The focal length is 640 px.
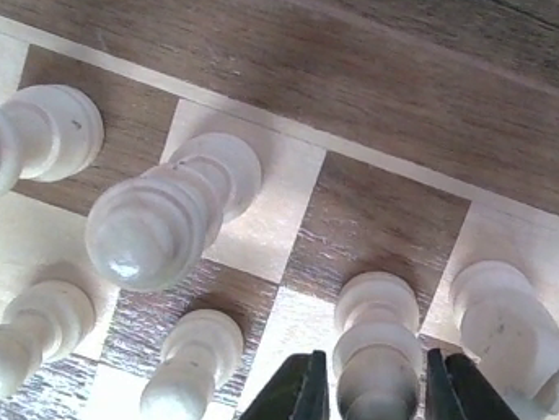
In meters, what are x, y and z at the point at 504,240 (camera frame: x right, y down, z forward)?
(0.045, 0.006, 0.124)

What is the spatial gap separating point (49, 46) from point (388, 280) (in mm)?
81

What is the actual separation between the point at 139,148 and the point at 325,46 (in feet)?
0.138

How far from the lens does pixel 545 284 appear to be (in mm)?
126

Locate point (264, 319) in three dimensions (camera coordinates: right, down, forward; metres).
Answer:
(-0.003, 0.023, 0.136)

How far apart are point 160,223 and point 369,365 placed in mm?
35

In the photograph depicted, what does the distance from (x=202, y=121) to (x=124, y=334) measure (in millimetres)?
48

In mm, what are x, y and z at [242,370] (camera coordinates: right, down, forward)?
(-7, 34, 139)

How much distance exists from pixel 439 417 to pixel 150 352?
75 millimetres

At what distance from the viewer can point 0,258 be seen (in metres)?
0.140

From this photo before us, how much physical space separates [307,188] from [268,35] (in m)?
0.031

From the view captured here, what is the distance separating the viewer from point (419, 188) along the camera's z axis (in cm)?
12.4

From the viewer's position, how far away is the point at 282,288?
134 mm

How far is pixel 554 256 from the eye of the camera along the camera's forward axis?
12.4 centimetres

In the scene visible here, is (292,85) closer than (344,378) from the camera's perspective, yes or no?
No

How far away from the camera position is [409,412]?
0.088 metres

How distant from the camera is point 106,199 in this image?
0.284 ft

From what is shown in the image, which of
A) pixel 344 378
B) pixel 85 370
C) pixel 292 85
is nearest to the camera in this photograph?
pixel 344 378

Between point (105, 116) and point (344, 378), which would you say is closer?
point (344, 378)

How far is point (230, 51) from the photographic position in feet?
0.403

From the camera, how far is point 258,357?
0.453 ft

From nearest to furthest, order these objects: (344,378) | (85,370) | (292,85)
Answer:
(344,378), (292,85), (85,370)

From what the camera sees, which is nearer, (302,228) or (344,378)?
(344,378)
